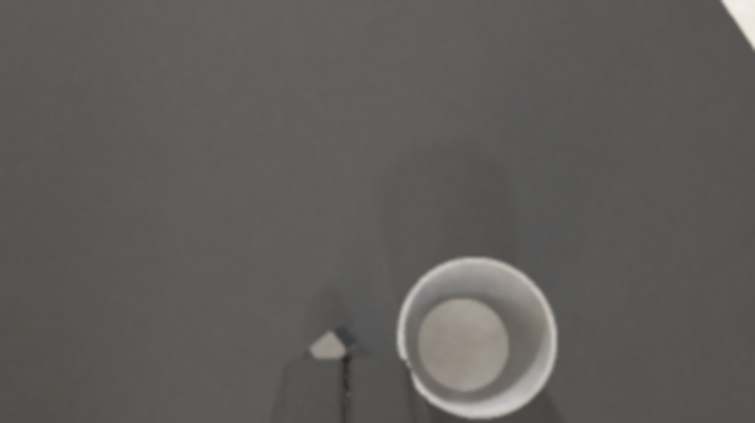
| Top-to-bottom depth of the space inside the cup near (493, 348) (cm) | 6.2 centimetres |
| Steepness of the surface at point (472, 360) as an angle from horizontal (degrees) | 0 degrees |
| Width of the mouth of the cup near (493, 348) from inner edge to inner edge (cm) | 6.8 centimetres |
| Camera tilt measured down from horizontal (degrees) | 78 degrees |
